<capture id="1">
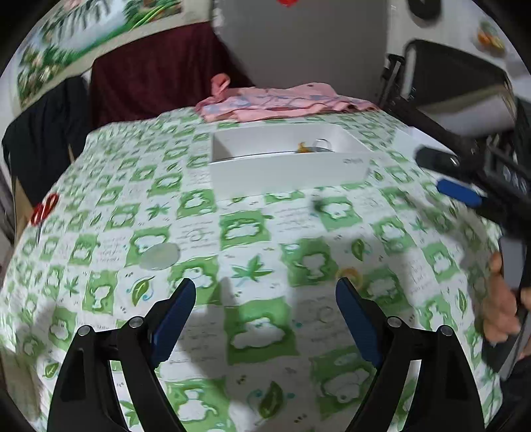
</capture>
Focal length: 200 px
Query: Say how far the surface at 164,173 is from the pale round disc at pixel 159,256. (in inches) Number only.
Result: 5.8
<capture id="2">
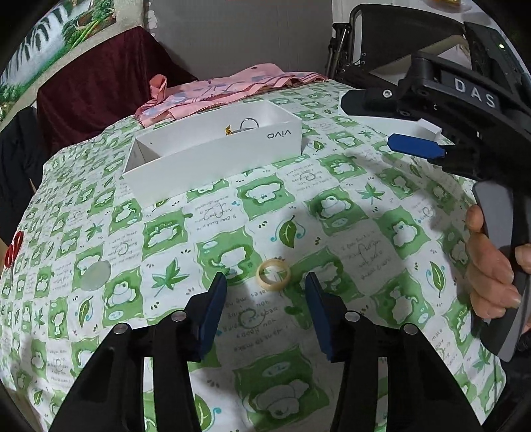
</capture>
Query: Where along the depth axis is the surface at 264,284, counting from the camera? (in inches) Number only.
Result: 4.9
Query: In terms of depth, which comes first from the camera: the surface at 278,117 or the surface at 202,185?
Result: surface at 202,185
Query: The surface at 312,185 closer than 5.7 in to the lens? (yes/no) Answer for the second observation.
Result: no
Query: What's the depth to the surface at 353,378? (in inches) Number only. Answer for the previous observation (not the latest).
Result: 3.6
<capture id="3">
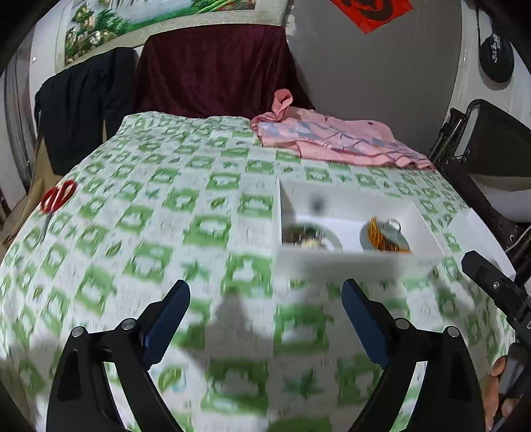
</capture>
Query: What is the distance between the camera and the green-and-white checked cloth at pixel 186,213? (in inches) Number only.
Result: 8.6
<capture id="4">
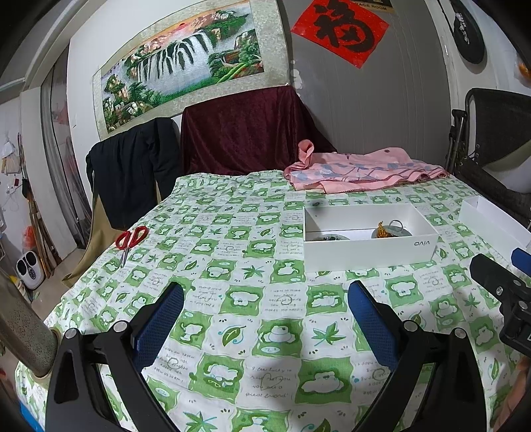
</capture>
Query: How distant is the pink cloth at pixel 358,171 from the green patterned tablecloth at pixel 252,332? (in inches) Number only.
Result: 19.3
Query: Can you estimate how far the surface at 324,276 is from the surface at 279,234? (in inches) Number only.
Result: 4.5
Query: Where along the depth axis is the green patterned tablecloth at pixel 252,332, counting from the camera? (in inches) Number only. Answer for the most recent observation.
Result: 7.1
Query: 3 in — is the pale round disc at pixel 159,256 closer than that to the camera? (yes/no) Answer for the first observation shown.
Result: no
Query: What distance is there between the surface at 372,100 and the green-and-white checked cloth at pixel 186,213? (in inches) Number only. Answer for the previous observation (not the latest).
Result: 30.6
